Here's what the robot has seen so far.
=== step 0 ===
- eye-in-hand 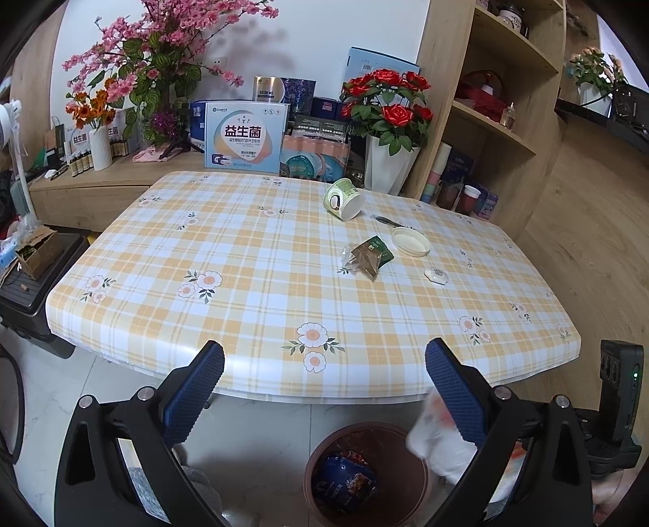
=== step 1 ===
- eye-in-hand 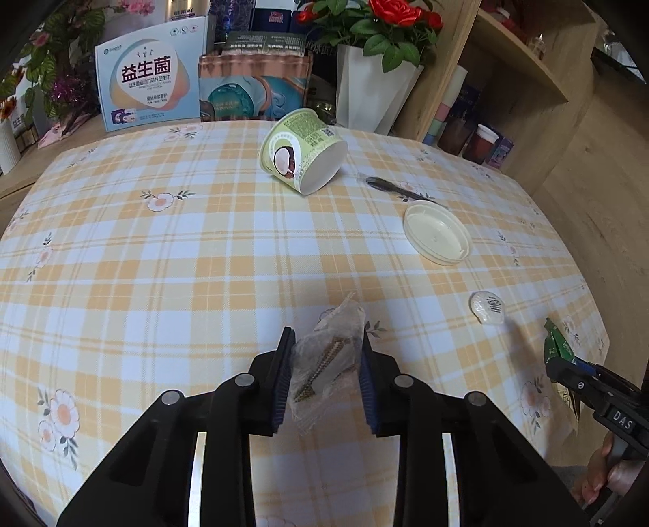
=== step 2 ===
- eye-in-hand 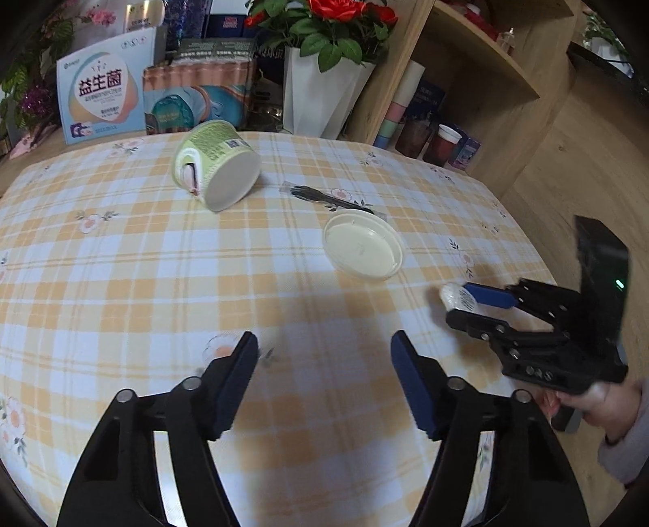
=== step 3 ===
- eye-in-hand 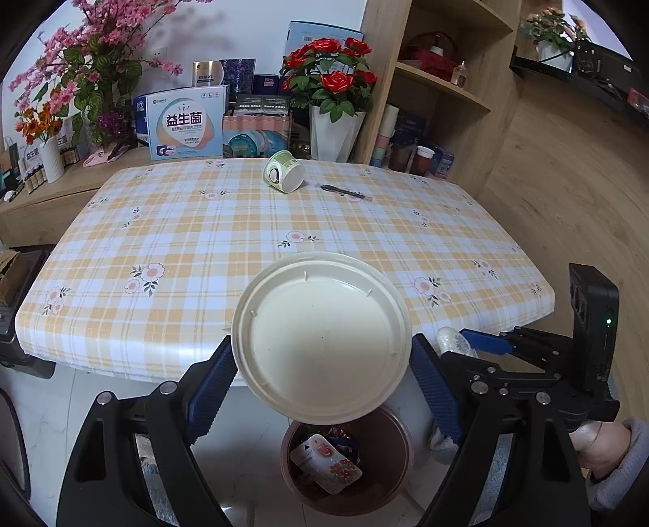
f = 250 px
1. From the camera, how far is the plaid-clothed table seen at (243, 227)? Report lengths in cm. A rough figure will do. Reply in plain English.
Approximately 41 centimeters.
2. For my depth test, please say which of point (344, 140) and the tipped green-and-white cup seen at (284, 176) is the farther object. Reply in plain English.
Point (344, 140) lies farther out.
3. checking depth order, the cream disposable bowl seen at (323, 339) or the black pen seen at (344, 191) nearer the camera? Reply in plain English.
the cream disposable bowl
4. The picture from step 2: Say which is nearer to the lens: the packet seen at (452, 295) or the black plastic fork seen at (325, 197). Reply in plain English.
the packet
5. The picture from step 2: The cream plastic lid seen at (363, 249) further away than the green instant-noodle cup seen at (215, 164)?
yes
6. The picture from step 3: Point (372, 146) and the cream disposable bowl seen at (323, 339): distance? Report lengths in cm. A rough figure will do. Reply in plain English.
Somewhere around 70 centimeters.
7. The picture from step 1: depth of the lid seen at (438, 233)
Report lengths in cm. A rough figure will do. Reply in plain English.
27 centimeters.
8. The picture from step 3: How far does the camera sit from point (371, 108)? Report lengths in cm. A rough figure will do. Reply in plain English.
Around 63 centimeters.
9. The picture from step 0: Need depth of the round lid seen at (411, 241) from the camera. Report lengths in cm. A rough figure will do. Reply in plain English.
Depth: 53 centimeters.
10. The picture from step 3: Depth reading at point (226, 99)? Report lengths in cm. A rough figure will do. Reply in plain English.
Depth: 58 centimeters.
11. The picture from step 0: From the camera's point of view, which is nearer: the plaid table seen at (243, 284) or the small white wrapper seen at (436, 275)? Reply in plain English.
The plaid table, by the look of it.
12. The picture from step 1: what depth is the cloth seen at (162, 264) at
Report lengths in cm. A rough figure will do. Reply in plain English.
About 18 centimeters.
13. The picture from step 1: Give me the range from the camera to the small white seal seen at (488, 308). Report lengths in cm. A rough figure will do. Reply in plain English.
The camera is 21 centimeters from the small white seal seen at (488, 308).
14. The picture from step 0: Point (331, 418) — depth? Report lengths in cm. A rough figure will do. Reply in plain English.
Roughly 66 centimeters.
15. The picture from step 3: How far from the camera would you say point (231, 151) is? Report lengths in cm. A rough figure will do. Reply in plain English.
Approximately 63 centimeters.
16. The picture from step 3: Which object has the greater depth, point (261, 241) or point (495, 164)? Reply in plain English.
Point (495, 164), I'd say.
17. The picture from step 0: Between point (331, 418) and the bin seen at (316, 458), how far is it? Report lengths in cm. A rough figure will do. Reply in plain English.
I get 32 centimeters.
